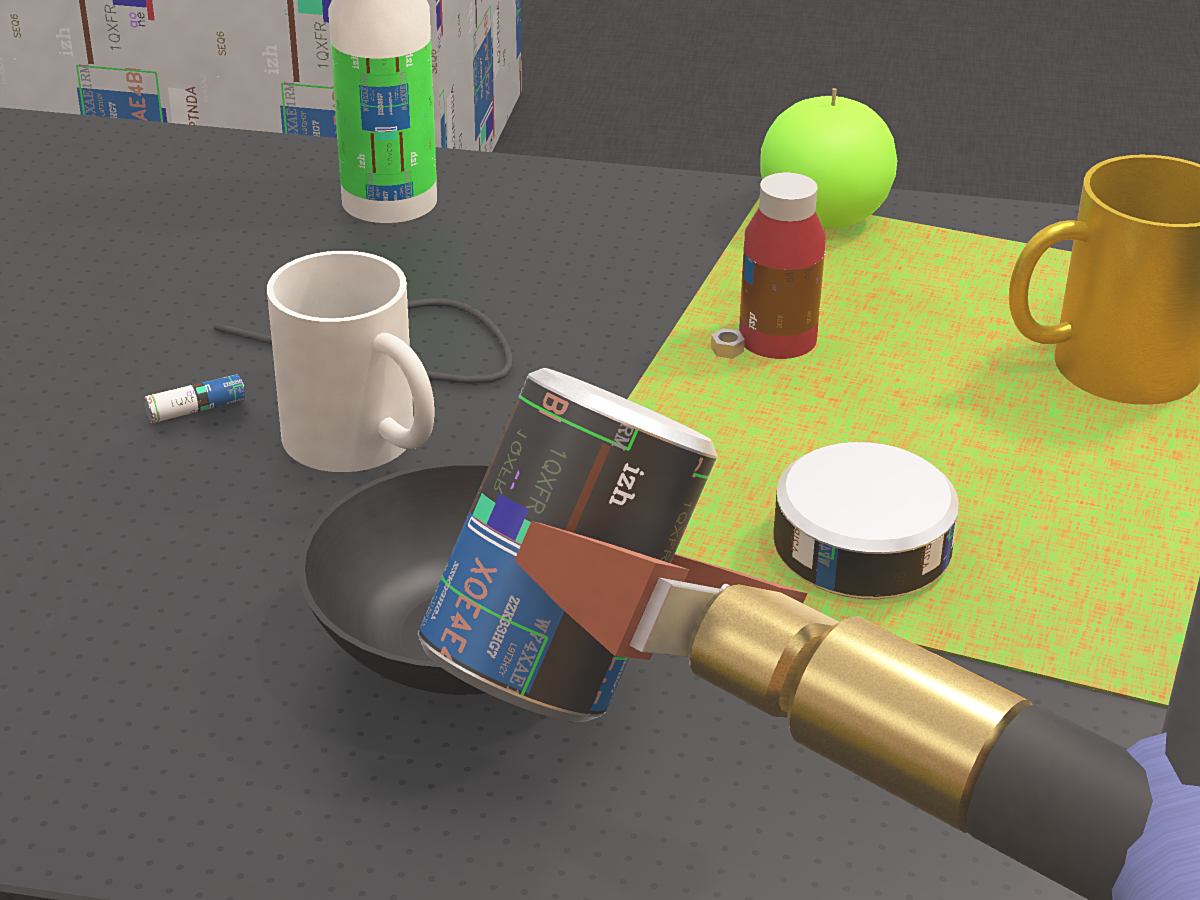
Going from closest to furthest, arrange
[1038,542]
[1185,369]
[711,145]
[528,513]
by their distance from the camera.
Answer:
1. [528,513]
2. [1038,542]
3. [1185,369]
4. [711,145]

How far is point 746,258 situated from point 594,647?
423 mm

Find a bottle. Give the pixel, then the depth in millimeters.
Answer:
(782,269), 1064 millimeters

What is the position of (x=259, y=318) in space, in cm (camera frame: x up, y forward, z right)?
(7.4, 112.8, -19.1)

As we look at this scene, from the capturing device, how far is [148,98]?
2712 mm

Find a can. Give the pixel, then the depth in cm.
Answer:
(865, 520), 92.1 cm

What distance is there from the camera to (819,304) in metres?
1.094

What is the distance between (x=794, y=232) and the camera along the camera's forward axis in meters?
1.057

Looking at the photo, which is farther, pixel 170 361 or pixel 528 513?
pixel 170 361

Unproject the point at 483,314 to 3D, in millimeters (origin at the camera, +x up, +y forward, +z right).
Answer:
(76, 1127, -65)

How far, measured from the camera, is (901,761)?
631 mm

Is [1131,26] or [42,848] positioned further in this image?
[1131,26]

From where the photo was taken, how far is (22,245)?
119.2cm

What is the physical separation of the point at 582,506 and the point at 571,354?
0.420 m

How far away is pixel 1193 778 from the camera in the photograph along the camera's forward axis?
0.593m

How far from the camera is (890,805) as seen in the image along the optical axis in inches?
32.44

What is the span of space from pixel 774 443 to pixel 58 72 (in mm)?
1939

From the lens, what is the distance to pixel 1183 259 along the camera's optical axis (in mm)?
1014

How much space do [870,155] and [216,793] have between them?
1.847 ft
